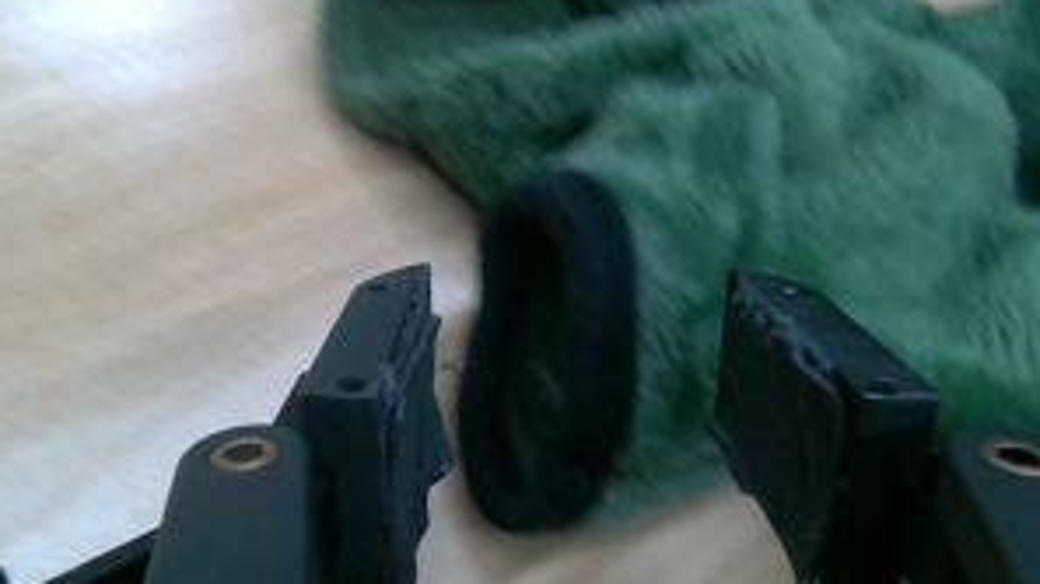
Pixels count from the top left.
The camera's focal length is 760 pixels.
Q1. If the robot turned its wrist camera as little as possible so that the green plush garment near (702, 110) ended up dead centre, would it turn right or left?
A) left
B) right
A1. B

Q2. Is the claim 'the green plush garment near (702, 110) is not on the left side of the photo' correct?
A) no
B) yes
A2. B

